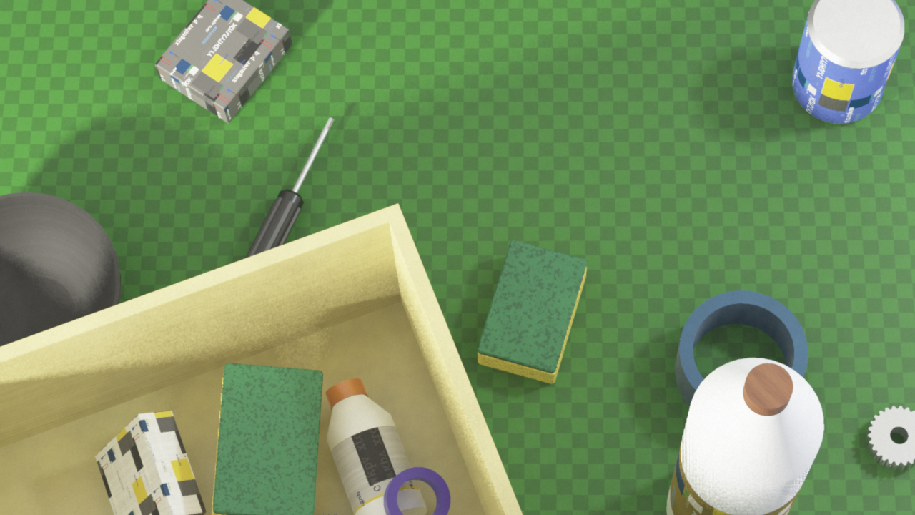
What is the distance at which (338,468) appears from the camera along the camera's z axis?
1.59 m

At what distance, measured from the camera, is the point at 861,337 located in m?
1.66

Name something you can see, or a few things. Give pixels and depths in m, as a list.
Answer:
- bottle (368, 451): 1.579 m

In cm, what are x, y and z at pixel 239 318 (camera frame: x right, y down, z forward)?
(-16.2, 4.5, 158.3)

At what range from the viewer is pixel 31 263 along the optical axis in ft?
5.55

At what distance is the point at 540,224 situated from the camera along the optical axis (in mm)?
1699

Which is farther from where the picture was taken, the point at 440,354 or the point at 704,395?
the point at 440,354

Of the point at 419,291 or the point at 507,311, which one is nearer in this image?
the point at 419,291

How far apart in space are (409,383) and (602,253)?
7.31 inches

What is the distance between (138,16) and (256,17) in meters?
0.11

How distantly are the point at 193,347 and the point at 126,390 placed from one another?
0.07 m

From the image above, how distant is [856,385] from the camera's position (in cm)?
164.3

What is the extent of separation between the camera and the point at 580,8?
176.6cm

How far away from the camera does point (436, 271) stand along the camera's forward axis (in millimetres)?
1687

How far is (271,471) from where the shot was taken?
60.80 inches

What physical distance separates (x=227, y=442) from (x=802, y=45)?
0.54 metres

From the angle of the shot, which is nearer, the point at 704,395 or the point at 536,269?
the point at 704,395

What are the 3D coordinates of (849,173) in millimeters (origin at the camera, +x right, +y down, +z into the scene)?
(314, -67, 1707)
